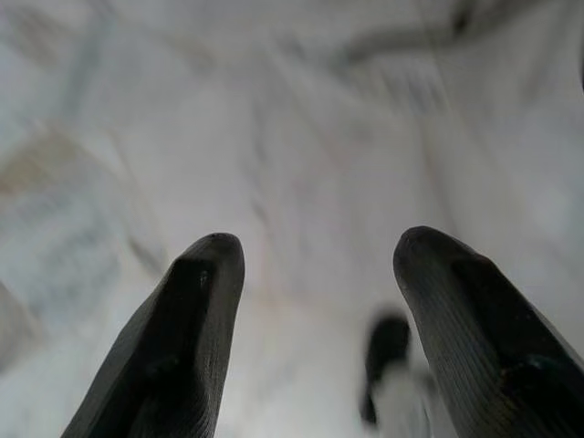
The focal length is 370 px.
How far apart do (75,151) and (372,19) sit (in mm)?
746

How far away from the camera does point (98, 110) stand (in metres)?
0.862

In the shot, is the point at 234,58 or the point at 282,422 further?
the point at 234,58

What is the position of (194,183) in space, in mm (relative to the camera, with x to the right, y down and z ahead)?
(-218, -78, 802)

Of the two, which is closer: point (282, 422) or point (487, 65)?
point (282, 422)

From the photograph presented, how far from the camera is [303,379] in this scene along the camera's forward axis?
0.655m

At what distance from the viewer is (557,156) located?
807 millimetres

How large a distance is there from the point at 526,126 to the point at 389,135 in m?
0.309

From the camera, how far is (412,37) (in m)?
0.842

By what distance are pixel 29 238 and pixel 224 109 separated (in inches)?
20.17

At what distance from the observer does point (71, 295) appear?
75.8cm

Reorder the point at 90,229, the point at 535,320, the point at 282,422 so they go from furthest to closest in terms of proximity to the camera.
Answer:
the point at 90,229 → the point at 282,422 → the point at 535,320

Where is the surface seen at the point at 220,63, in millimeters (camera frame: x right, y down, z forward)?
(-176, -364, 862)

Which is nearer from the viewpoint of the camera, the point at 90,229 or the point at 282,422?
the point at 282,422

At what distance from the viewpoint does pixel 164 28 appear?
2.934 feet

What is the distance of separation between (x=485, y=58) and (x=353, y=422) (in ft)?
2.648

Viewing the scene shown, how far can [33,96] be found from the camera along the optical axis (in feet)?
2.920

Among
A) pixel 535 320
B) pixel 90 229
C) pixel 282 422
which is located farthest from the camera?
pixel 90 229

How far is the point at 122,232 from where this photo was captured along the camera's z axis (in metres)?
0.785

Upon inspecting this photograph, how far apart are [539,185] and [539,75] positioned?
257 millimetres

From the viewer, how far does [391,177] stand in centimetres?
78.0

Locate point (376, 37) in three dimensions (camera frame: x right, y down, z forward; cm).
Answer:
(18.2, -41.6, 84.6)

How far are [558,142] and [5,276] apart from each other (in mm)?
1234
